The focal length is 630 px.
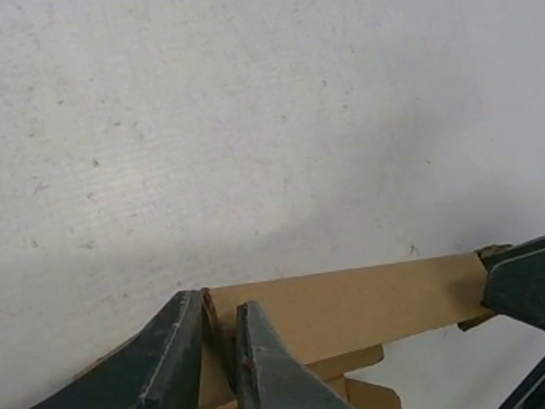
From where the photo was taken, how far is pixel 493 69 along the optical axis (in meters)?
0.470

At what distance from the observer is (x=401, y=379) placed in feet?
1.021

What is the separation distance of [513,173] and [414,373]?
195 mm

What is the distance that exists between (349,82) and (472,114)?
0.126m

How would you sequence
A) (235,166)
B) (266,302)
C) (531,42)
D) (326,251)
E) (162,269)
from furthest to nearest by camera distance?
(531,42)
(326,251)
(235,166)
(162,269)
(266,302)

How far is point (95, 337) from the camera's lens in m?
0.209

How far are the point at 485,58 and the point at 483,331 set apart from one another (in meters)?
0.206

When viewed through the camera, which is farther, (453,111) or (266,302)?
(453,111)

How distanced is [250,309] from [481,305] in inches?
4.26

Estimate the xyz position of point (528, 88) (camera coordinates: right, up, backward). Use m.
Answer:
(0.199, 0.090, -0.506)

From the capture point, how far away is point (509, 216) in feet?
1.406

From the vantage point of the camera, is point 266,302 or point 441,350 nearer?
point 266,302

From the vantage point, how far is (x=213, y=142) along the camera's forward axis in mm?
269

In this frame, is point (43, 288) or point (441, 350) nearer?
point (43, 288)

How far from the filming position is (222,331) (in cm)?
15.3

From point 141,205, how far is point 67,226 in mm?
32

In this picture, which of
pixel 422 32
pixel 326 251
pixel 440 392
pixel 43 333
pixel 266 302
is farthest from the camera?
pixel 422 32

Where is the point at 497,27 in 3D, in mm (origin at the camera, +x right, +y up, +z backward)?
(172, 135, -496)

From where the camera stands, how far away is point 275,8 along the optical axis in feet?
1.057

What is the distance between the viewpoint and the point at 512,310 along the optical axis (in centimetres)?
19.2

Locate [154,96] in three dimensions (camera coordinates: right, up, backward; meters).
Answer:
(-0.048, 0.043, -0.254)

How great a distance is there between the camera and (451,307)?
0.204m

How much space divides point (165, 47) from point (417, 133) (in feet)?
0.572
